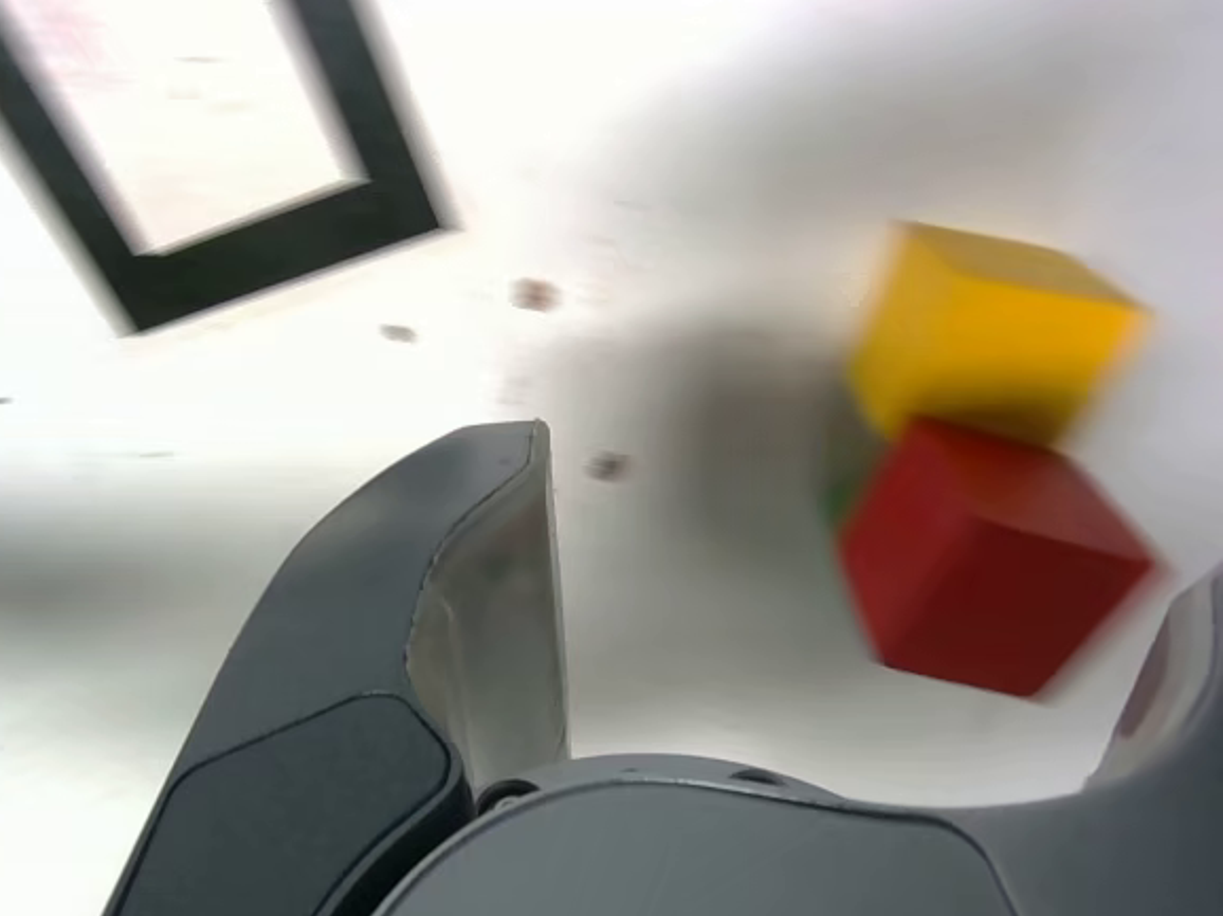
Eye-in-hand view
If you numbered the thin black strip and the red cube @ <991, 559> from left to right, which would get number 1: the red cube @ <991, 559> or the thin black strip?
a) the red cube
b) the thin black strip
b
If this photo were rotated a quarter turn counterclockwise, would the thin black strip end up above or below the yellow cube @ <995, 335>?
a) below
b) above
a
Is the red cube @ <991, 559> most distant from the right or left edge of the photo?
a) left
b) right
a
